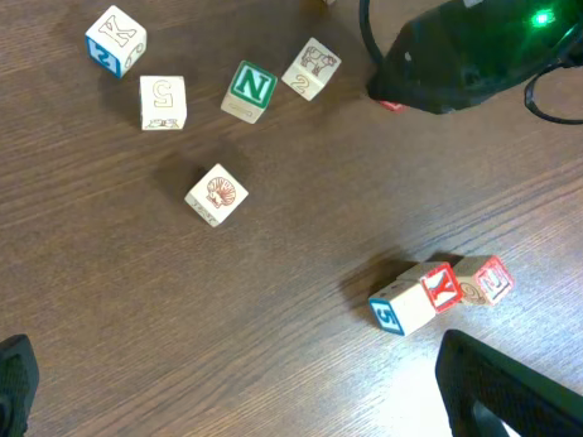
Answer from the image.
**Would a block dropped immediately to the image-right of the pale-lettered block at <217, 195> crowd the space between the pale-lettered block at <217, 195> and the butterfly block at <430, 273>?
A) yes
B) no**
A

**Is the butterfly block at <430, 273> closer to the image's right edge than to its left edge?
A) no
B) yes**
B

